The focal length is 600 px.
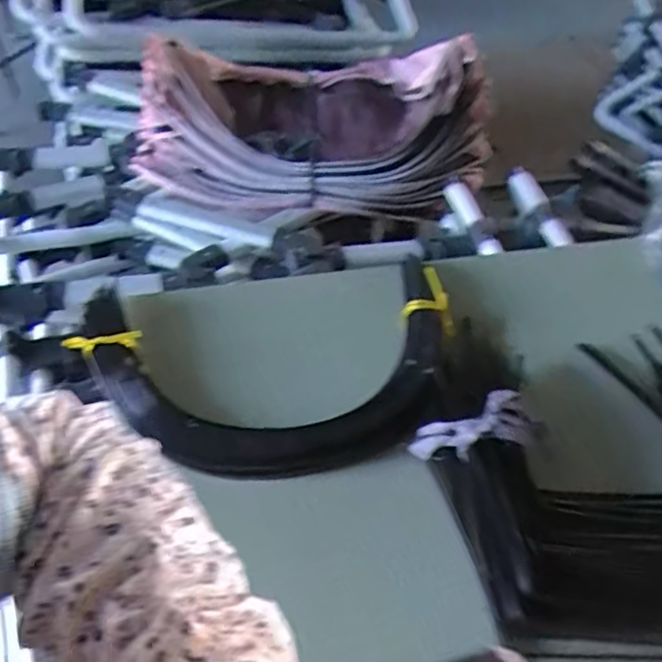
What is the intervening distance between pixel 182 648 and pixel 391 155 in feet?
3.360

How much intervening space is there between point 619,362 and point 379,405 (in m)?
0.340

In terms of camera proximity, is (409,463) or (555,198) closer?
(409,463)

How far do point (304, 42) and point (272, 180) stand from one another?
0.473 m

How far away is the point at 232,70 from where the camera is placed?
1122 millimetres

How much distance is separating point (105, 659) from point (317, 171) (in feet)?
3.226

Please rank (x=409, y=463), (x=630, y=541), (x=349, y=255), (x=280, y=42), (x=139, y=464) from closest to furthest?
(x=139, y=464) < (x=630, y=541) < (x=409, y=463) < (x=349, y=255) < (x=280, y=42)

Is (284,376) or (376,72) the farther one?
(376,72)

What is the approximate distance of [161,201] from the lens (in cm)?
121.4

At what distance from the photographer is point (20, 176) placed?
139.8cm

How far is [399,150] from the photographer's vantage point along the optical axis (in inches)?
43.93

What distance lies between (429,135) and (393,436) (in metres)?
0.620

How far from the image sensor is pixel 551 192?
1959 mm

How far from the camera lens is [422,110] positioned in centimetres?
109.7

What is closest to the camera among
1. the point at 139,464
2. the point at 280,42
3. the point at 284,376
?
the point at 139,464

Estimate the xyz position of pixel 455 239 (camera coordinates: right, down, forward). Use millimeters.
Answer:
(226, -167, 1099)

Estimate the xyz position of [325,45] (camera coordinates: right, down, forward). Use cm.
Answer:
(-1.4, -68.0, 143.5)

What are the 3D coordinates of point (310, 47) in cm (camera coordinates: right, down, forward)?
(-4.8, -67.8, 144.3)

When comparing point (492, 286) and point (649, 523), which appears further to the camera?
point (492, 286)

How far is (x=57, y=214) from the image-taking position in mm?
1392

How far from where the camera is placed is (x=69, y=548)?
0.251 metres

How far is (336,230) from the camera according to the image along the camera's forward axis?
118.8 centimetres

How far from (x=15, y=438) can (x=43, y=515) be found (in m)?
0.038
